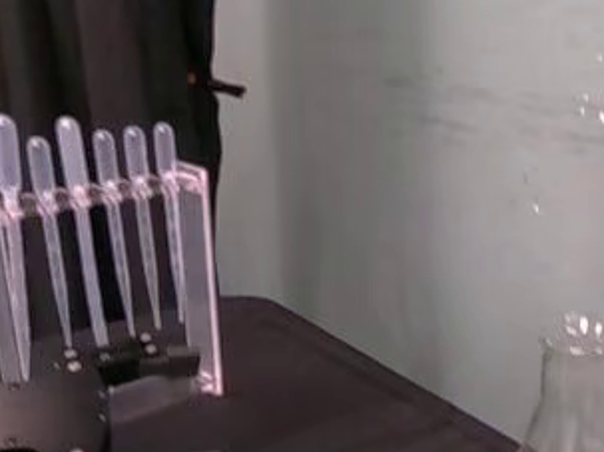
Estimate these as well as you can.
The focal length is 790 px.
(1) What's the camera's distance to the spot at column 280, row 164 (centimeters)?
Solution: ~137.2 cm
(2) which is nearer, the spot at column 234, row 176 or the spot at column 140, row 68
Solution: The spot at column 140, row 68
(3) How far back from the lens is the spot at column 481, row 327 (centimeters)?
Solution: ~98.2 cm
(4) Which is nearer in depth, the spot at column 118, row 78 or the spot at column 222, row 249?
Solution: The spot at column 118, row 78
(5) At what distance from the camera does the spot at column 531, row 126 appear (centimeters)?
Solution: ~85.3 cm
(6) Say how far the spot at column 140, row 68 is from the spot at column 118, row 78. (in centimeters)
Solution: ~2.7 cm
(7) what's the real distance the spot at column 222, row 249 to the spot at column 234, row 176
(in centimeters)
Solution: ~18.8 cm
